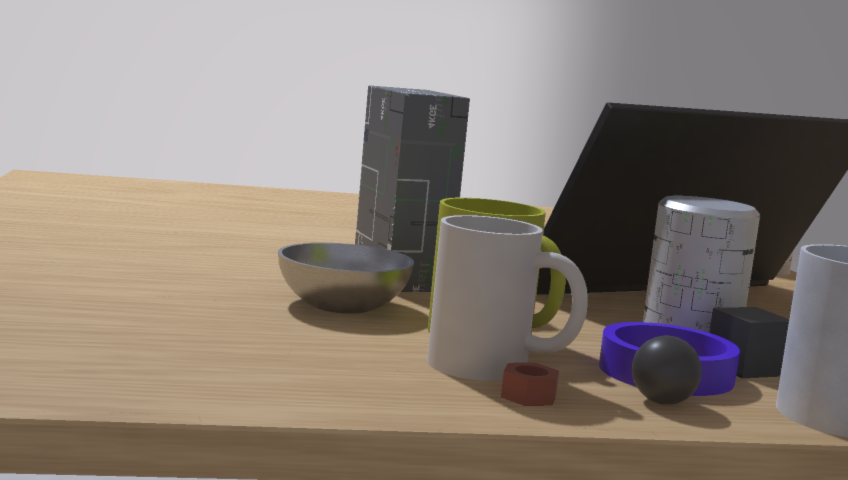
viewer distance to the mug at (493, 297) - 26.9 inches
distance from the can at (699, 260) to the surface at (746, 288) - 1.9 inches
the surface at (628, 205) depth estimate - 36.2 inches
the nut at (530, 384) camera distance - 25.5 inches
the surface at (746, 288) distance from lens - 31.7 inches
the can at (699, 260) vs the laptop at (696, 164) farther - the laptop
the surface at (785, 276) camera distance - 45.4 inches
